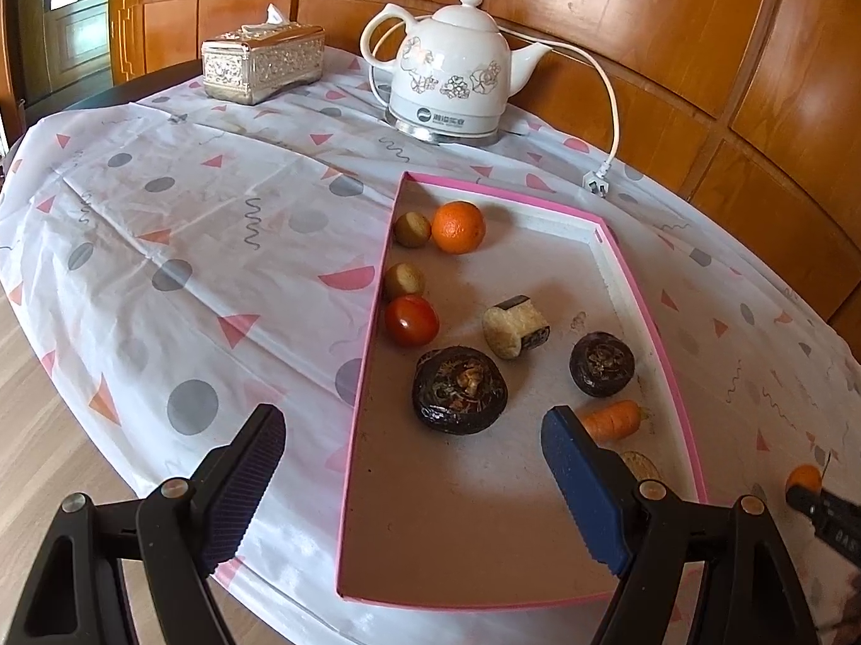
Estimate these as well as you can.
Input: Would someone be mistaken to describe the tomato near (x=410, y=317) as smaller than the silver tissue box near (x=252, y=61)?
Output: no
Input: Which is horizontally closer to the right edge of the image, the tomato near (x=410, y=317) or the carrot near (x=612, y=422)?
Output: the carrot
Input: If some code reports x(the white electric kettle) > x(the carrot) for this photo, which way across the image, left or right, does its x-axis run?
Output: left
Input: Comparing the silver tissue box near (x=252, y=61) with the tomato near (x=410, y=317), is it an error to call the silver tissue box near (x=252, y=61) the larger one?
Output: no
